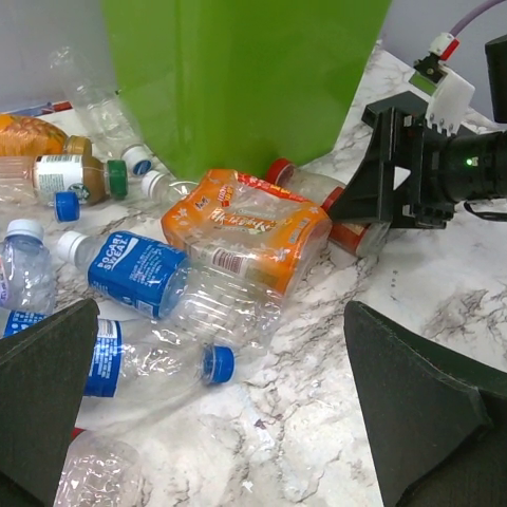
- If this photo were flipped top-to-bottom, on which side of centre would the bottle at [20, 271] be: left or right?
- left
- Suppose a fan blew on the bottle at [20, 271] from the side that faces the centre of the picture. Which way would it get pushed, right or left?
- left
